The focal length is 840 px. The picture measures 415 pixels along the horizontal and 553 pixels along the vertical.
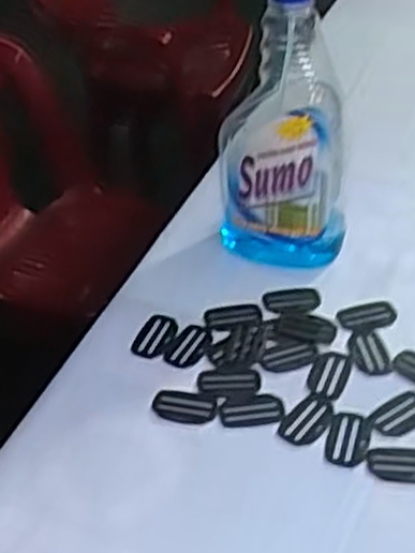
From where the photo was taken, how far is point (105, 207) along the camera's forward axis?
1.46m

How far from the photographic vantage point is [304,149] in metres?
0.66

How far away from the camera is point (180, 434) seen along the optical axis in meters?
0.58

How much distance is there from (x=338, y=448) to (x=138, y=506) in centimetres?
14.0

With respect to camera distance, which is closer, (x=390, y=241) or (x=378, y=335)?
(x=378, y=335)

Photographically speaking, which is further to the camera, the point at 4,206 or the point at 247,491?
the point at 4,206

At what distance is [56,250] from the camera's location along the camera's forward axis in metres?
1.42

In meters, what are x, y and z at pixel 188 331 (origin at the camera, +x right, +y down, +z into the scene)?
(-0.015, 0.044, 0.659)

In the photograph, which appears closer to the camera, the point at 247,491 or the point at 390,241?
the point at 247,491

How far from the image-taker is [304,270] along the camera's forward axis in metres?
0.72

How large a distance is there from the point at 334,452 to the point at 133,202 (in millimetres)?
959

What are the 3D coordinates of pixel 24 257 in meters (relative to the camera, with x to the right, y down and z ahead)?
(-0.310, -0.032, 1.408)

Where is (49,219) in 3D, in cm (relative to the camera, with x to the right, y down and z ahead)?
(-27.7, -10.1, 146.4)

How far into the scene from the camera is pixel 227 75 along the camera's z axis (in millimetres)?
1774

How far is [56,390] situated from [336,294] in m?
0.24

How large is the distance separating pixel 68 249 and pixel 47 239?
4.4 cm

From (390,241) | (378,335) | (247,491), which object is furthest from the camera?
(390,241)

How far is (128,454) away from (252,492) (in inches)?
3.52

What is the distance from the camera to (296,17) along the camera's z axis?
2.023 feet

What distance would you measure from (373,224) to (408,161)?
99mm

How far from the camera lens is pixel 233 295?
690 millimetres

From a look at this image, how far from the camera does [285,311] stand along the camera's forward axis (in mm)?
679

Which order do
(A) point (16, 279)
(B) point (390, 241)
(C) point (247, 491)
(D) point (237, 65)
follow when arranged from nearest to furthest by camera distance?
(C) point (247, 491) → (B) point (390, 241) → (A) point (16, 279) → (D) point (237, 65)
